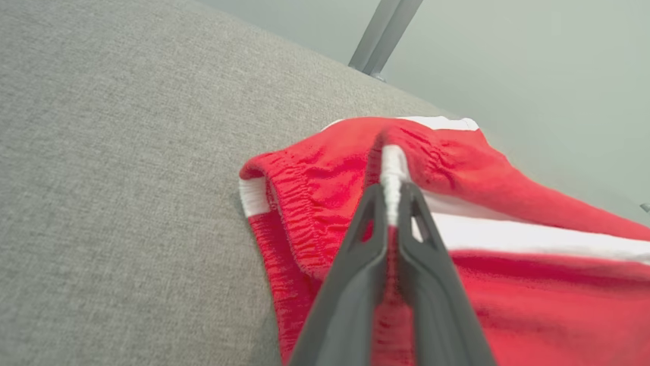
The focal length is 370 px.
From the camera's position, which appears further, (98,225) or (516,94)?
(516,94)

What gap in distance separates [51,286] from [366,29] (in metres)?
0.619

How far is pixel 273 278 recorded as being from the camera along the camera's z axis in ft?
0.568

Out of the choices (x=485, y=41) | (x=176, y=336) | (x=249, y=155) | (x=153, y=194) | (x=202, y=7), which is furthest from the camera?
(x=485, y=41)

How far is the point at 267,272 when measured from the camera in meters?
0.176

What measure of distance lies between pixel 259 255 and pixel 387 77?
23.82 inches

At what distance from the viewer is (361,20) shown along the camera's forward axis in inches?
25.12

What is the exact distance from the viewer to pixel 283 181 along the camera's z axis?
0.178 metres

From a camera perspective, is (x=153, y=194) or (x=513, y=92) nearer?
(x=153, y=194)

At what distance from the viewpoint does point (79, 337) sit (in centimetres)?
13.7

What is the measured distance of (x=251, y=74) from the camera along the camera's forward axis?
11.17 inches

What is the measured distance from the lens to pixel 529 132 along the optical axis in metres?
0.794

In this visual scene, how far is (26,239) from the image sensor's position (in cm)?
15.0

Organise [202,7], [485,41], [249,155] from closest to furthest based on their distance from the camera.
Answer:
1. [249,155]
2. [202,7]
3. [485,41]

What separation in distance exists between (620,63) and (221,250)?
859 millimetres

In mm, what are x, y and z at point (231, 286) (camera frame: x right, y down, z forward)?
(-39, 45, 168)

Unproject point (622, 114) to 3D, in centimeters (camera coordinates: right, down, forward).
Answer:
(67.6, -15.7, 74.8)

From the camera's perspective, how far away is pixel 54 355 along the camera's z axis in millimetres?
131

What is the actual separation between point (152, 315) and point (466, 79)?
2.329 feet

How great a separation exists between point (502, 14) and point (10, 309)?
28.62 inches

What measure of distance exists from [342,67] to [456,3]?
38.3cm

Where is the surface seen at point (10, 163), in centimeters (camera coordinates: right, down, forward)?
(-12.7, -0.8, 16.6)

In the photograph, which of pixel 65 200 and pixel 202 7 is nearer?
pixel 65 200
